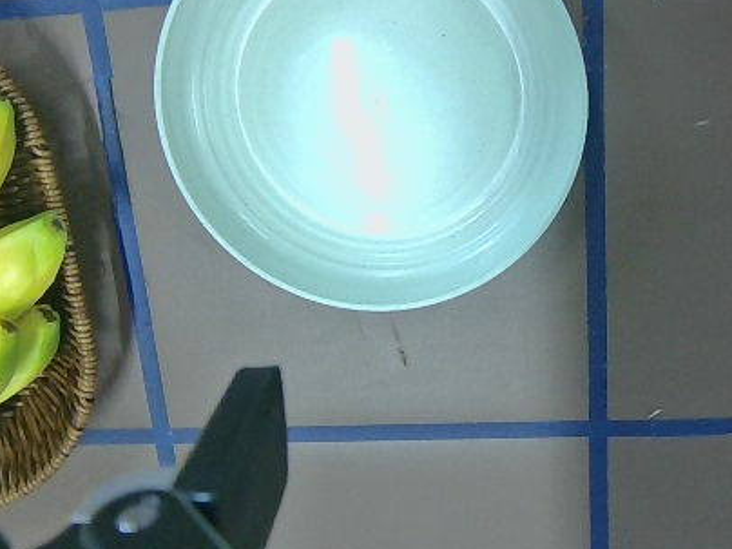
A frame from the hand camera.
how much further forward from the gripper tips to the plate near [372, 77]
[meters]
That'd be 0.247 m.
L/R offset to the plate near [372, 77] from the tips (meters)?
0.066 m left, approximately.
